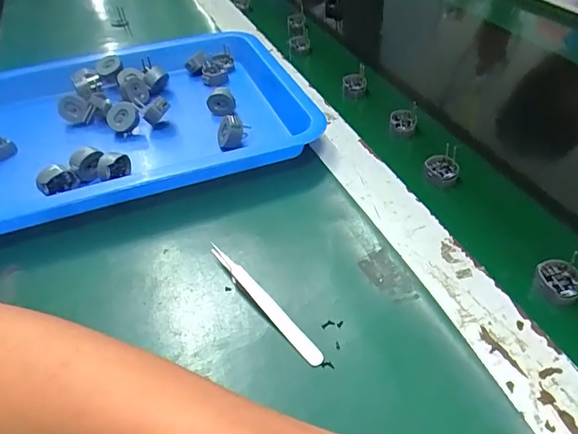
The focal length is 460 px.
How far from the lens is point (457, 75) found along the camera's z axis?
137.8 centimetres

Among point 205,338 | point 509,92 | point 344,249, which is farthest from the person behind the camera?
point 509,92

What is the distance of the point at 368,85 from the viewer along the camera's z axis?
50.8 centimetres

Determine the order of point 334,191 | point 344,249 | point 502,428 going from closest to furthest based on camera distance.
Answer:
point 502,428
point 344,249
point 334,191

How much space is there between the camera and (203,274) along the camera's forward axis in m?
0.317

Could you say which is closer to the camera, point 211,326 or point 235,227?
point 211,326

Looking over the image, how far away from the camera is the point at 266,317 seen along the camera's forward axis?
0.927ft

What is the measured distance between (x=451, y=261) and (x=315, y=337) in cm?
11.2

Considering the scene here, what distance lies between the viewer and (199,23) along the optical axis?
763mm

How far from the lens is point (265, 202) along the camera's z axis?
372mm

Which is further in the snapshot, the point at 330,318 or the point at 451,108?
the point at 451,108

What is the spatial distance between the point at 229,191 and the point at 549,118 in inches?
43.33

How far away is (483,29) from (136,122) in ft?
3.245

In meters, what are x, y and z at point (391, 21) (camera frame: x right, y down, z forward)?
(0.263, -0.499, 1.176)

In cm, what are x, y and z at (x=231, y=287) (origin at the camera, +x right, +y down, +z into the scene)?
(-3.8, 4.7, 30.7)

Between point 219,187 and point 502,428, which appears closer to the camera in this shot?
point 502,428

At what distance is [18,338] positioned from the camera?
21.0 centimetres

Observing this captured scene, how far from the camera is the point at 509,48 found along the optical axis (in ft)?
3.692

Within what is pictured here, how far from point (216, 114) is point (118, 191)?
156 millimetres

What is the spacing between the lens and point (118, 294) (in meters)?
0.310

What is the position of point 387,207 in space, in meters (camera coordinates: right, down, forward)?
(0.077, -0.007, 0.360)

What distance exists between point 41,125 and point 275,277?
0.324 m

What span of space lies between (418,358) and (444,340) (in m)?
0.019
